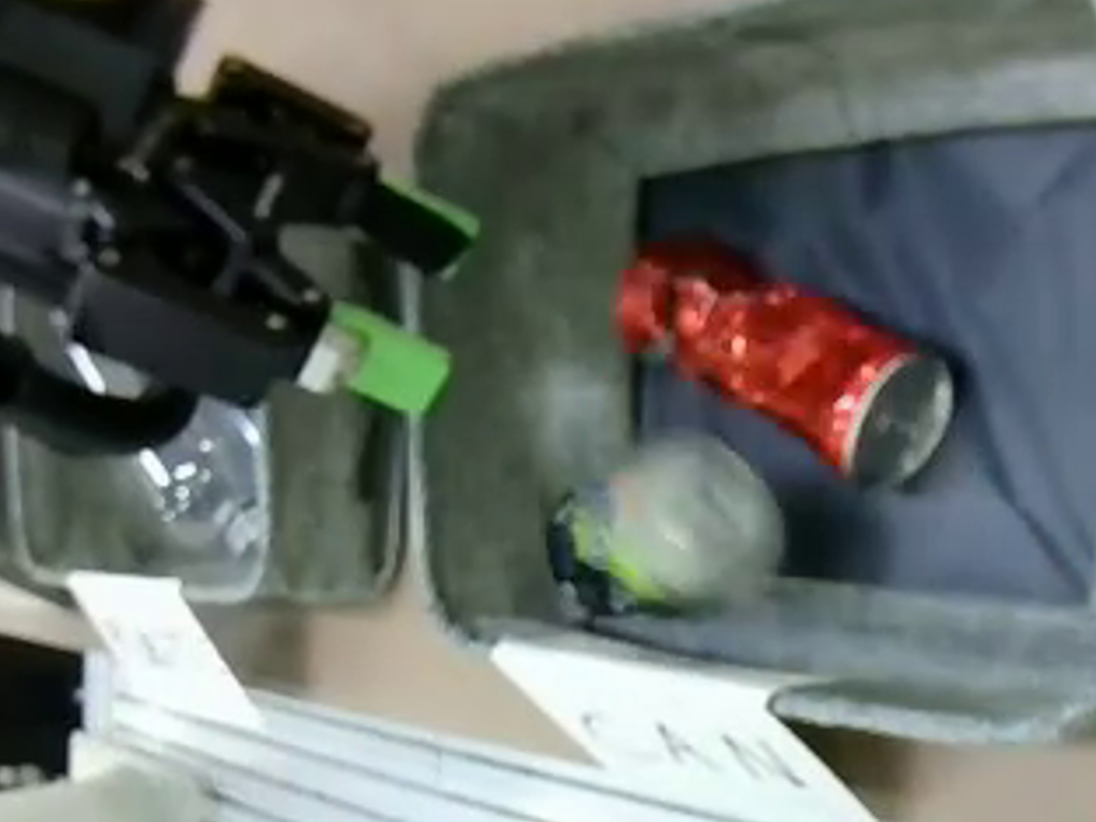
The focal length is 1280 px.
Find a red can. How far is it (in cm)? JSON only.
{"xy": [775, 348], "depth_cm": 41.9}
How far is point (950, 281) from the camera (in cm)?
43.3
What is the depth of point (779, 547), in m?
0.441
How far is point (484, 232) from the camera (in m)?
0.506
